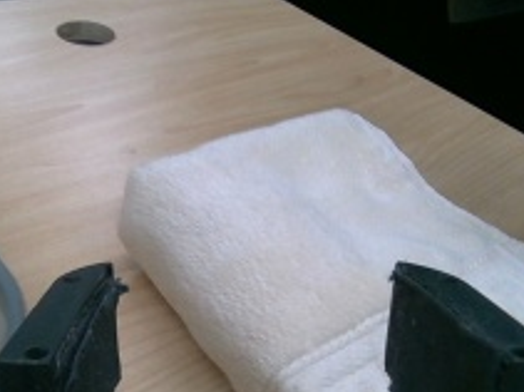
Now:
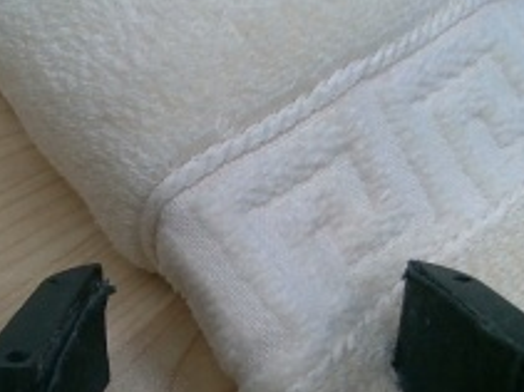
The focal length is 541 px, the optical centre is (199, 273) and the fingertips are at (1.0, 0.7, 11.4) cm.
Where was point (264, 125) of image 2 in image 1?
[330, 344]
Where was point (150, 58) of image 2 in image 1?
[273, 308]
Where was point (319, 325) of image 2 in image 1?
out of view
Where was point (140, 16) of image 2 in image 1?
[268, 286]
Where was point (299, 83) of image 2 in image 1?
[348, 324]
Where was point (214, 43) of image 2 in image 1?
[306, 302]
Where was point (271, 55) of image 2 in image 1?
[334, 310]
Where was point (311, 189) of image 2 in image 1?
[355, 378]
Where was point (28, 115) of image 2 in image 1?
[195, 328]
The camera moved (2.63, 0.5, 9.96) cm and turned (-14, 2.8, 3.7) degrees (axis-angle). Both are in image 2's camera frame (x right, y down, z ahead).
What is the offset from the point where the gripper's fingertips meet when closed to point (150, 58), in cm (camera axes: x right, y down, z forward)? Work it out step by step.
Match in image 1: (273, 308)
Lens distortion: small
With the camera's turn undone = (273, 308) rotated by (14, -2.8, -3.7) degrees = (245, 171)
Disparity in y = 171 - 58 = 113 px
Pixels from centre = 171 - 273 = -102 px
Depth = (focal length * move down - pixels from centre * move ahead) / disparity = (541 * 0.5 - (-102) * 9.96) / 113 = (270.5 - (-1015.92)) / 113 = 1286.42 / 113 = 11.4 cm
Right of the camera = (x - centre x) * depth / focal length = (150 - 199) * 11.4 / 541 = -1.0 cm
Down from the camera = (y - centre y) * depth / focal length = (58 - 273) * 11.4 / 541 = -4.5 cm
Offset = (right, down, depth) - fingertips = (-1.0, -4.5, 11.4) - (1.0, 0.7, 11.4) = (-2.0, -5.2, 0.0) cm
Between the fingers? no
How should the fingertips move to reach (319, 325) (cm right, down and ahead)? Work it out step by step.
Match in image 1: out of view, so can't triangulate
Depth by eye ~ 9.1 cm
Right of the camera = (x - centre x) * depth / focal length = (319 - 199) * 9.1 / 541 = 2.0 cm
Down from the camera = (y - centre y) * depth / focal length = (325 - 273) * 9.1 / 541 = 0.9 cm
Offset = (right, down, depth) - fingertips = (2.0, 0.9, 9.1) - (1.0, 0.7, 11.4) = (1.0, 0.2, -2.3) cm
Between the fingers? yes
